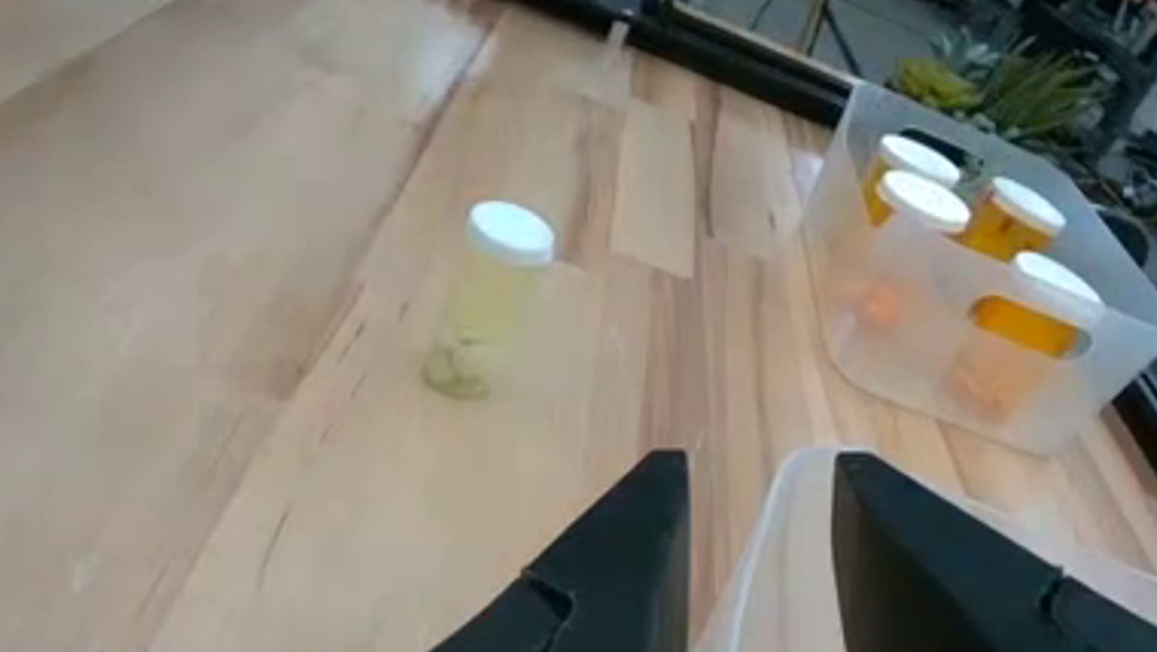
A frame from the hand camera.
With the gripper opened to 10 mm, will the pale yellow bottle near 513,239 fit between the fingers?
no
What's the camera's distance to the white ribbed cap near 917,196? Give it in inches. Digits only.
18.4
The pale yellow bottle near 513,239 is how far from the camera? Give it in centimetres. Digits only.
30.1
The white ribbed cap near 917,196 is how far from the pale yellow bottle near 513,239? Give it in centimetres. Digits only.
23.5
